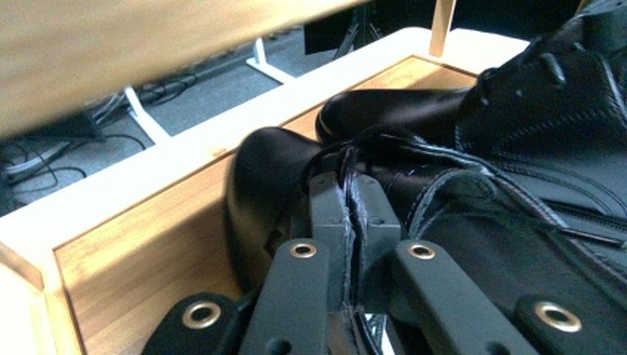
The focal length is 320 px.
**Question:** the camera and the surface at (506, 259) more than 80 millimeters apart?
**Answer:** yes

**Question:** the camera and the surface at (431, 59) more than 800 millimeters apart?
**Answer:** no

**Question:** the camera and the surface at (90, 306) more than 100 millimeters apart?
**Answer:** yes

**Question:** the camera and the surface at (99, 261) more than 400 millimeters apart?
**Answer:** no

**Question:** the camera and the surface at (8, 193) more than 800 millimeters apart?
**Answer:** yes

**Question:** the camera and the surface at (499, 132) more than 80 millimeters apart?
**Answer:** yes

